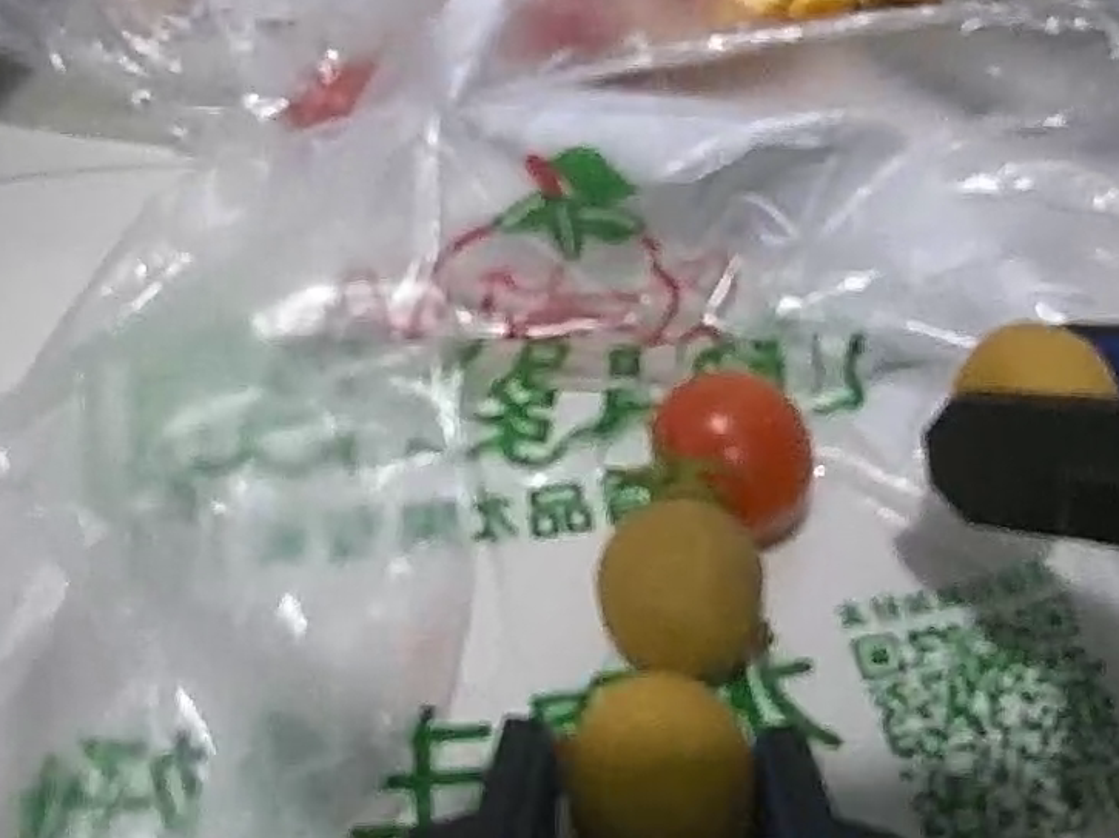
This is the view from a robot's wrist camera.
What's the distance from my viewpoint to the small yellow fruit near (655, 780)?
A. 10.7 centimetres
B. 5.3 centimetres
A. 10.7 centimetres
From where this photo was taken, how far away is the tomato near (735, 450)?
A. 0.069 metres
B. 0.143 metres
B. 0.143 metres
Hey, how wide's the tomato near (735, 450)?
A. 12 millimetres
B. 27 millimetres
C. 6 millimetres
B. 27 millimetres
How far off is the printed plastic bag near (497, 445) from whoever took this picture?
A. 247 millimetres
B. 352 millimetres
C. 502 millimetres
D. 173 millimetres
D. 173 millimetres
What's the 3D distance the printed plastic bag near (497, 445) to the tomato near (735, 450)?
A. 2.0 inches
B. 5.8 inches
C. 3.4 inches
A. 2.0 inches
